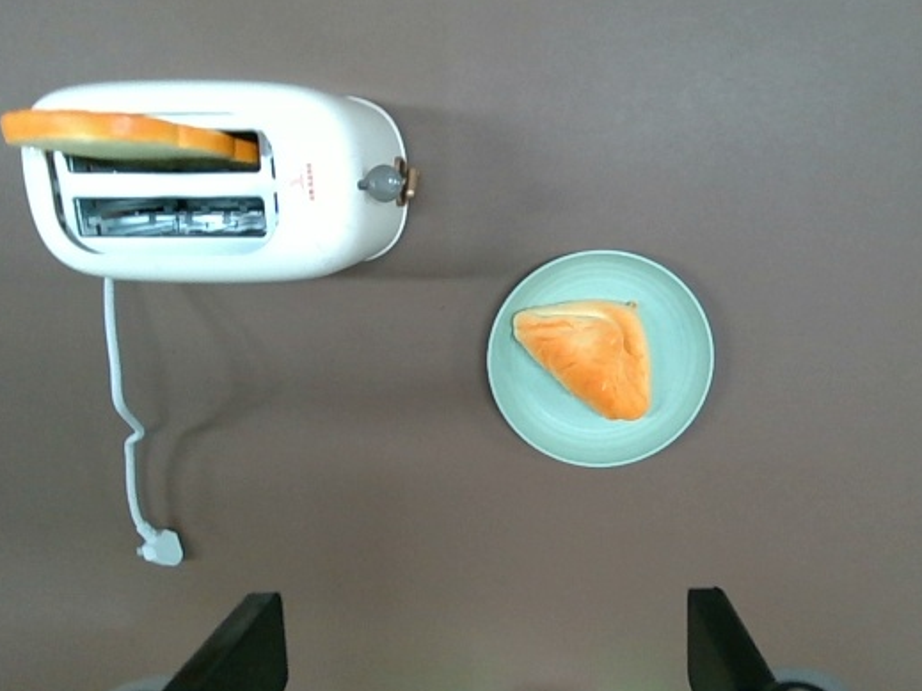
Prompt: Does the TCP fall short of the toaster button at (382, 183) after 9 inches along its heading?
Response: Yep

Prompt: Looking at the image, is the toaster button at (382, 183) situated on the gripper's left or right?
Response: Pretty sure it's left.

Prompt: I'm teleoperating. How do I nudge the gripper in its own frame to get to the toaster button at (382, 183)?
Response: Shift 3.7 inches to the left, 4.9 inches up and 12.4 inches forward.

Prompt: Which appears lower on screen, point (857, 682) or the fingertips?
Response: In the picture, point (857, 682) appears lower than the fingertips.

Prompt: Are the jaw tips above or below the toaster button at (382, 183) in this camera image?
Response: The jaw tips appear below the toaster button at (382, 183) in the camera image.

